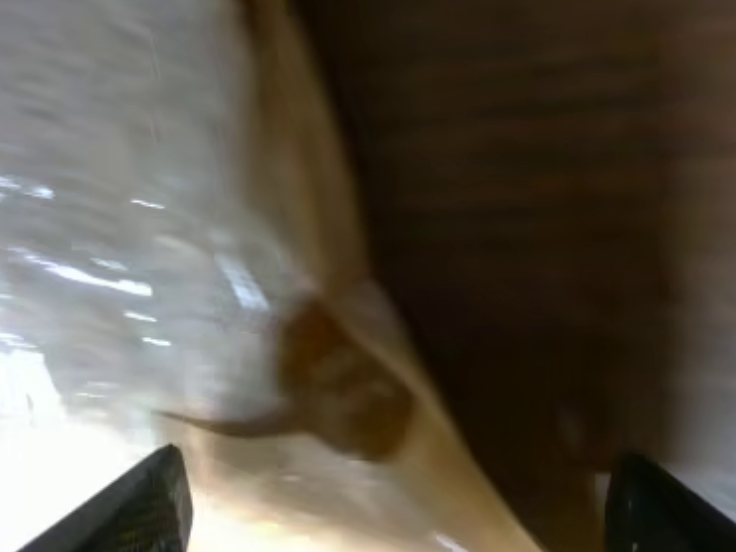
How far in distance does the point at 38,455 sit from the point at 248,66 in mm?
86

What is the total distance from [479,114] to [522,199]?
1.5 cm

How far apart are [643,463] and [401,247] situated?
47 millimetres

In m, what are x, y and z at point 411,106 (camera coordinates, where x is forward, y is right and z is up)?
(0.100, 0.007, 0.027)

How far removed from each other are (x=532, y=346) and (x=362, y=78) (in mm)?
50

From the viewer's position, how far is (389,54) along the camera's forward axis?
9.9 centimetres

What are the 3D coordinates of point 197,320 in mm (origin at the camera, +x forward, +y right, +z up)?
(110, -28, -7)

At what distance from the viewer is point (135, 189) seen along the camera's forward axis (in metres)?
0.108

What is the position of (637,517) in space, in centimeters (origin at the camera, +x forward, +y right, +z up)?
(8.2, 3.4, -3.1)

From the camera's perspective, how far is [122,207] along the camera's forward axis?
4.31 inches

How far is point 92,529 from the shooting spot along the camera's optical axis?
0.234 feet

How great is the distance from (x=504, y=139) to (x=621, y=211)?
2.1 cm

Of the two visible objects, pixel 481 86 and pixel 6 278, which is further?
pixel 6 278

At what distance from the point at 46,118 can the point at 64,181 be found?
11 millimetres

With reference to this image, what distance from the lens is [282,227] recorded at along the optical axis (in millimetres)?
102

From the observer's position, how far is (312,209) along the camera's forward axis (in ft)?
0.328

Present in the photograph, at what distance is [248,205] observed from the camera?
0.102m

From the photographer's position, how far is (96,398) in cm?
12.1

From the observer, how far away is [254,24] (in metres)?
0.096

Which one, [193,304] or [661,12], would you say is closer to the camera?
[661,12]
